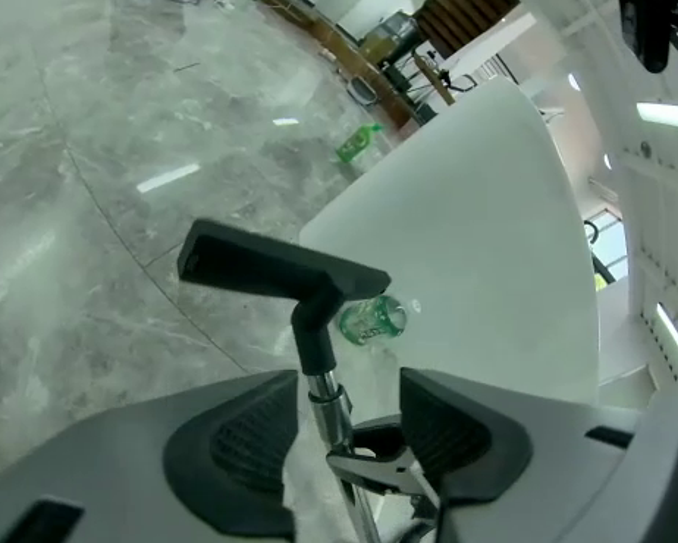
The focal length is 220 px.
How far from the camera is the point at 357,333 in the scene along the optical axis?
21.10 inches

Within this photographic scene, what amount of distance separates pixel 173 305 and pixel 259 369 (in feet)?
0.609

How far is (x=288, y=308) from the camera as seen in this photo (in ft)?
1.587

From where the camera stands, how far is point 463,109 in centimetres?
29.2

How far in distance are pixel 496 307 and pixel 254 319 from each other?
1.669 feet

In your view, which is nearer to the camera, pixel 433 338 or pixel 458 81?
pixel 433 338

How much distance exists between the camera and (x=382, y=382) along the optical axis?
1.904 feet

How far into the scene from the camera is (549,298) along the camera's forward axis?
36.3 centimetres

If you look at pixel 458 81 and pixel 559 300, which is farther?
pixel 458 81

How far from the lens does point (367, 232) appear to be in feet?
1.517

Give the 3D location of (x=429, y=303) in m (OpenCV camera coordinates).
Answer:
(0.206, 0.073, 0.483)

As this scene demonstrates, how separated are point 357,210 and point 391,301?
0.714 ft

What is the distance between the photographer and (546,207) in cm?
28.7

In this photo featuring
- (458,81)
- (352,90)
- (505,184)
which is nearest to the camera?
(505,184)

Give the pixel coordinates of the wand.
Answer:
(329, 405)

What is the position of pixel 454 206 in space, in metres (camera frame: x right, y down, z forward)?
(0.205, -0.117, 0.359)

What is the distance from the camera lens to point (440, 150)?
0.323 metres

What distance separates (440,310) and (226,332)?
44.8cm
